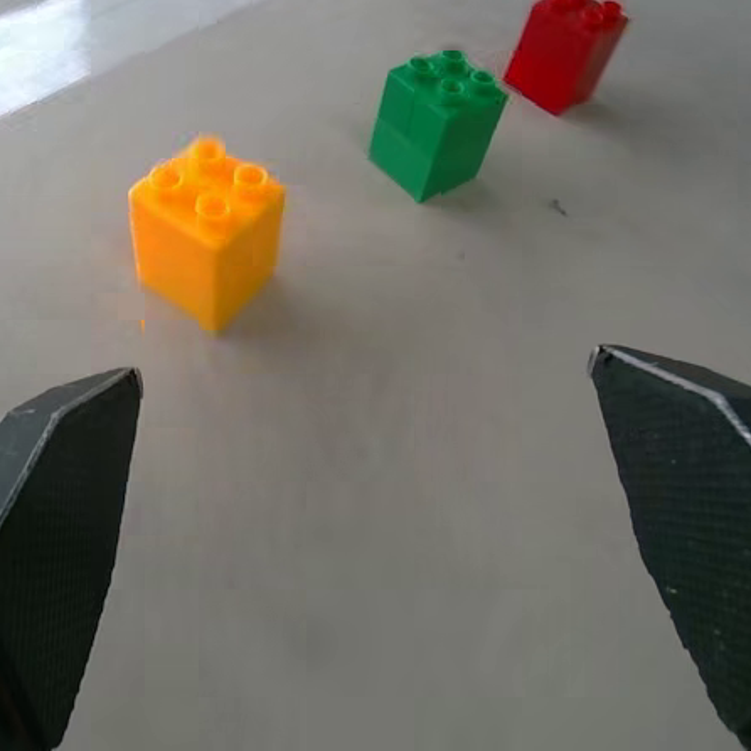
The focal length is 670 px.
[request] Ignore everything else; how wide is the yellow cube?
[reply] 5.0 cm
